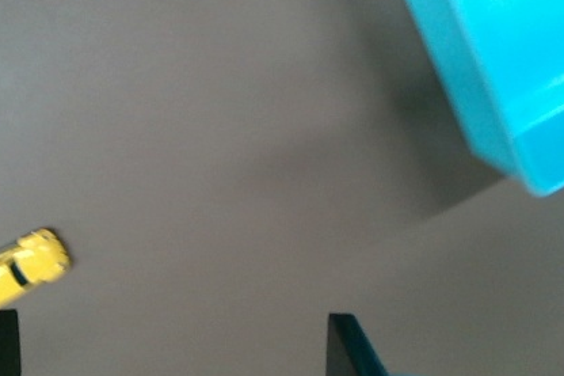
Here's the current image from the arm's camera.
The lateral move that lines the hand up with the yellow beetle car is eighteen centimetres to the left.
The axial distance from the jaws to the yellow beetle car is thirty-one centimetres.
